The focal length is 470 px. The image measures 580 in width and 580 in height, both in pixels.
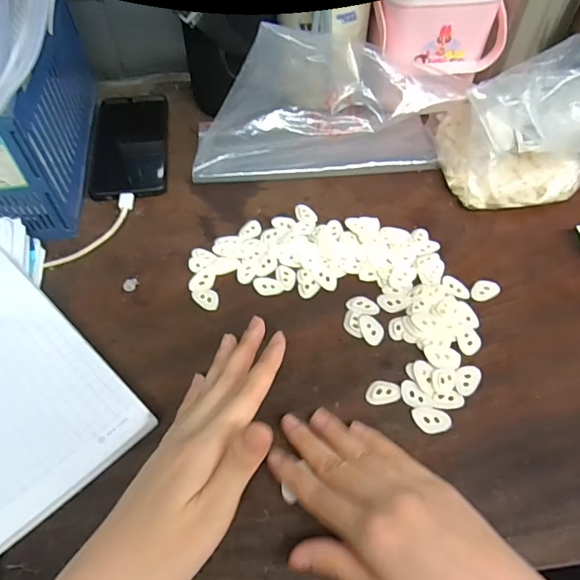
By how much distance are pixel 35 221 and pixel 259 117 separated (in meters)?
0.226

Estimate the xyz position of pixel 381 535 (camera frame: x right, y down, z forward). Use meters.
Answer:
(0.050, 0.134, 0.256)

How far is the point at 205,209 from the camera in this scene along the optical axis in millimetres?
455

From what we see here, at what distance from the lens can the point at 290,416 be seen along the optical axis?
1.071 feet

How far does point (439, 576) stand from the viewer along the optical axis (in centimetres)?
24.0

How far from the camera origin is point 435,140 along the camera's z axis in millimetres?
494

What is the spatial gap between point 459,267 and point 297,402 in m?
0.189

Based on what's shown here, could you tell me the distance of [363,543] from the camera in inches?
10.17

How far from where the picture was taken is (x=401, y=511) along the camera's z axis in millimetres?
262

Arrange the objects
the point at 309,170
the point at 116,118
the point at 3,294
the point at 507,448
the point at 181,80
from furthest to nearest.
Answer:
the point at 116,118
the point at 181,80
the point at 309,170
the point at 3,294
the point at 507,448

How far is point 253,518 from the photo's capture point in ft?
0.978

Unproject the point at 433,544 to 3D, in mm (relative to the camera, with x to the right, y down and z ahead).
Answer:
(76, 135, 248)

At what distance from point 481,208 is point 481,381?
17.8cm

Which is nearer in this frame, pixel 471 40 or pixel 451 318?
pixel 451 318

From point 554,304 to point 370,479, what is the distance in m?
0.227

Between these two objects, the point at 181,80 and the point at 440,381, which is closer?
the point at 440,381

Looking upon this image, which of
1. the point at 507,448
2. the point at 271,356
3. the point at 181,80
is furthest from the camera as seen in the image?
the point at 181,80

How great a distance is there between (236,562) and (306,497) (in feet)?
0.186

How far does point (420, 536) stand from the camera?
251 mm

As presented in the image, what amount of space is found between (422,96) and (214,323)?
0.981 feet

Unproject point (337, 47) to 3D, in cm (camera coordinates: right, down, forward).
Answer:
(4.6, -23.6, 45.5)

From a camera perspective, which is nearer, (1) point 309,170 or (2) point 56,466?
(2) point 56,466

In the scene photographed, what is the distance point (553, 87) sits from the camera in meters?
0.416
